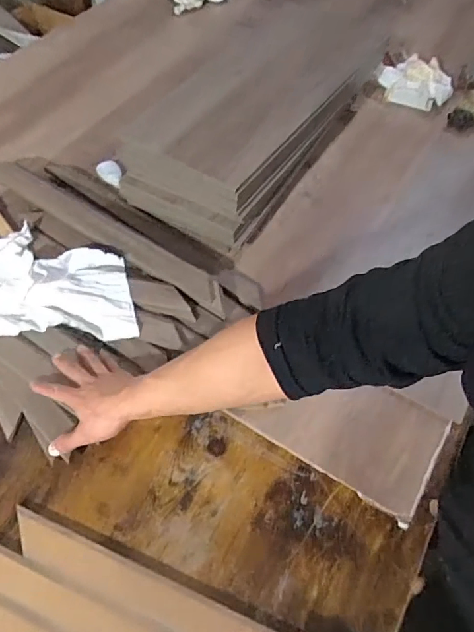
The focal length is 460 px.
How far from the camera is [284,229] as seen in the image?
843 mm

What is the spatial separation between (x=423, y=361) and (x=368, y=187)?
668mm

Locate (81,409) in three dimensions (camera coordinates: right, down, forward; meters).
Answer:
(-0.200, 0.120, 0.592)

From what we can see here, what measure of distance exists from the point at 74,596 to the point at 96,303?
1.272 feet

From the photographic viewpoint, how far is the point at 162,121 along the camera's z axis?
79.8 cm

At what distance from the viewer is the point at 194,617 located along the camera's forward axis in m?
0.516

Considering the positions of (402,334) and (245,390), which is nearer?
(402,334)

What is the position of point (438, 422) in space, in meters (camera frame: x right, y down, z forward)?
(0.274, 0.145, 0.625)

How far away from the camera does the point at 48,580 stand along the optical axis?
0.537m

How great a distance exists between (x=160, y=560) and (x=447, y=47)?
1243mm

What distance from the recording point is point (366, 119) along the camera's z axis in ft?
3.324

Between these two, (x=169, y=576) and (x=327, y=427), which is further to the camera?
(x=327, y=427)

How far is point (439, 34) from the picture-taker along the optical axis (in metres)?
1.098

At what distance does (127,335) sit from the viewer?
696mm

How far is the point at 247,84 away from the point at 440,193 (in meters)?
0.416

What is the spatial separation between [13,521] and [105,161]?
2.192 ft

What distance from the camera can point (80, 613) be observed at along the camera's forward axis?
51.9 centimetres

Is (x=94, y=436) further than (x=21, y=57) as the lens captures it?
No

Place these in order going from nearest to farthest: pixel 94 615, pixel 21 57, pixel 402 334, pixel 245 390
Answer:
pixel 402 334 < pixel 245 390 < pixel 94 615 < pixel 21 57

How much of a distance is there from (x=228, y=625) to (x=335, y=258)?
583 millimetres

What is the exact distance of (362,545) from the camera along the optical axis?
21.51 inches

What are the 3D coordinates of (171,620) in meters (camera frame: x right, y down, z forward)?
(-0.074, 0.342, 0.516)

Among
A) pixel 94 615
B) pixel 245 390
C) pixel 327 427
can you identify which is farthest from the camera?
pixel 327 427
